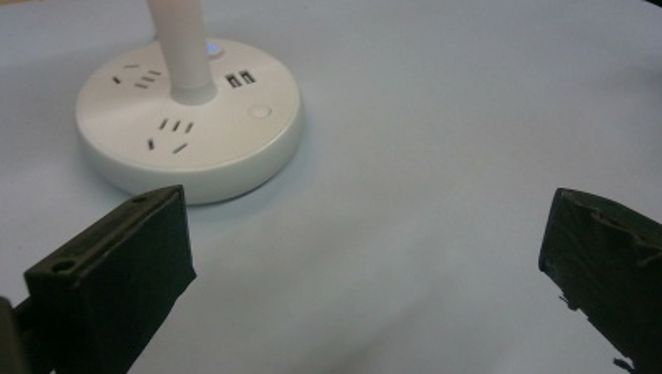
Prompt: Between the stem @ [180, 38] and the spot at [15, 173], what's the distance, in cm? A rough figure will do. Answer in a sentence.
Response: Taking depth into account, the stem @ [180, 38] and the spot at [15, 173] are 12 centimeters apart.

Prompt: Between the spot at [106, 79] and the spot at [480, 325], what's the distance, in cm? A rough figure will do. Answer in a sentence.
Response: Taking depth into account, the spot at [106, 79] and the spot at [480, 325] are 23 centimeters apart.

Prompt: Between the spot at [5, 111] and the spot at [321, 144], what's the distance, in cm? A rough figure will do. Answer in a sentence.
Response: Taking depth into account, the spot at [5, 111] and the spot at [321, 144] are 19 centimeters apart.

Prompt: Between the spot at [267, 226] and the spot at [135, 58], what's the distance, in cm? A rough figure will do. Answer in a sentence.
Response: Taking depth into account, the spot at [267, 226] and the spot at [135, 58] are 13 centimeters apart.

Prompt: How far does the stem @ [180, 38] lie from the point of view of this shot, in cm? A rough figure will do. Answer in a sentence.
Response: The camera sees the stem @ [180, 38] at a depth of 16 centimeters.

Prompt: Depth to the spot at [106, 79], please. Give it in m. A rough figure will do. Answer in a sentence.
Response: The distance from the camera to the spot at [106, 79] is 0.19 meters.

